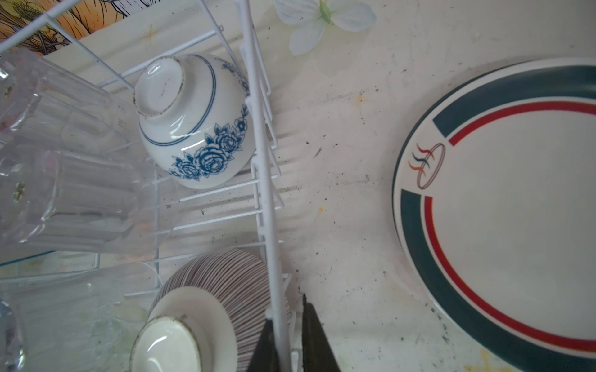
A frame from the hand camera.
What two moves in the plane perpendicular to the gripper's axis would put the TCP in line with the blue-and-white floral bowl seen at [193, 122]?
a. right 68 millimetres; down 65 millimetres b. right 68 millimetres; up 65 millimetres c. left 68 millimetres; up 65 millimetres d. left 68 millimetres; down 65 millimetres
c.
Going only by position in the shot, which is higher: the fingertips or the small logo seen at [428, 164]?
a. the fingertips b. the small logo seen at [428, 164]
b.
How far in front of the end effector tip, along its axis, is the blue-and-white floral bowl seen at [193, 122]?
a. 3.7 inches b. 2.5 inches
a.
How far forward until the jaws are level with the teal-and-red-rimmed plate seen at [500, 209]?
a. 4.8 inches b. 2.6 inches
b.
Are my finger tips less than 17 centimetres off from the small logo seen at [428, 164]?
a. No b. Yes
b.
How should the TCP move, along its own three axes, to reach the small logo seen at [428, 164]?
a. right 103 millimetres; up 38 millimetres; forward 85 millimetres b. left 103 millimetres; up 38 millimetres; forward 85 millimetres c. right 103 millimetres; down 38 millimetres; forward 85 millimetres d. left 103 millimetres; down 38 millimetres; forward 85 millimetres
a.
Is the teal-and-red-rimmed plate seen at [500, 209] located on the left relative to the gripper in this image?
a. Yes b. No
b.
